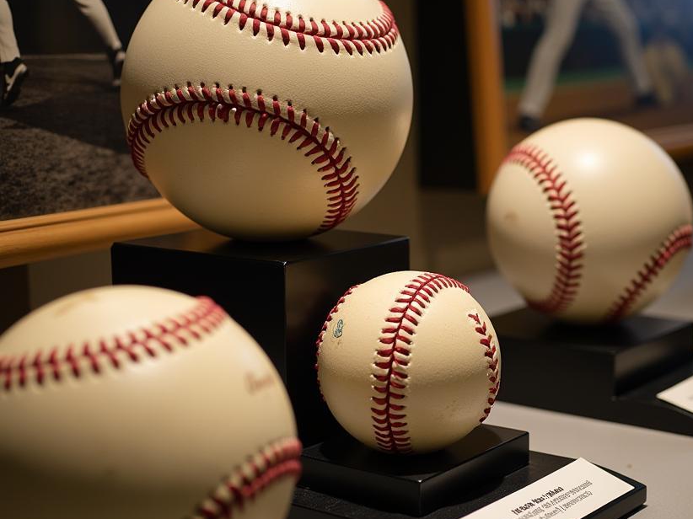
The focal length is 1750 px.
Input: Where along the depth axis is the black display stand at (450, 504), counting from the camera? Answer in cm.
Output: 51.7 centimetres.
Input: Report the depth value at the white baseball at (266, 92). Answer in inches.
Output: 20.1 inches.
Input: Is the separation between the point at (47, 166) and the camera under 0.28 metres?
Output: No.
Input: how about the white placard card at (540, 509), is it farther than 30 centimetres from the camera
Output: Yes.
